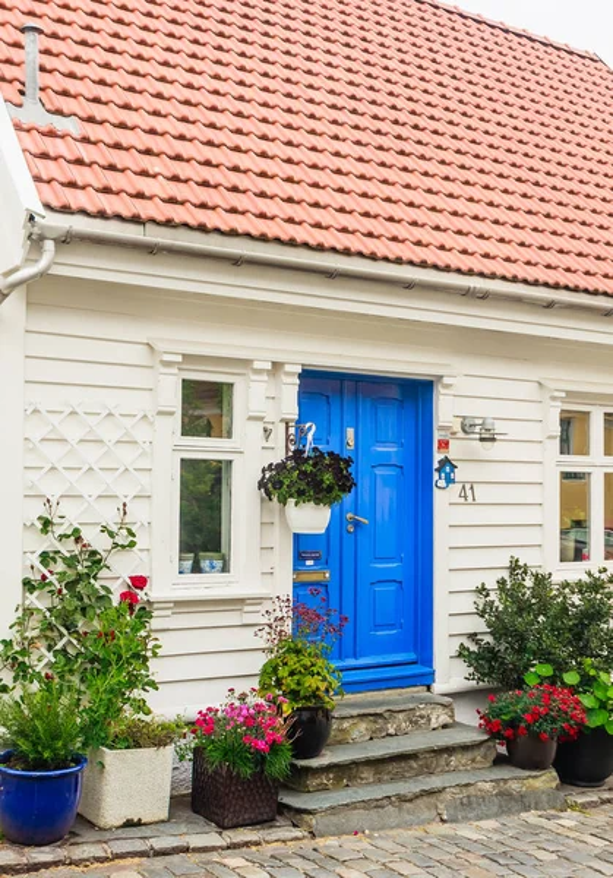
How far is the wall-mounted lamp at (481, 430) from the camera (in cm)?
844.5
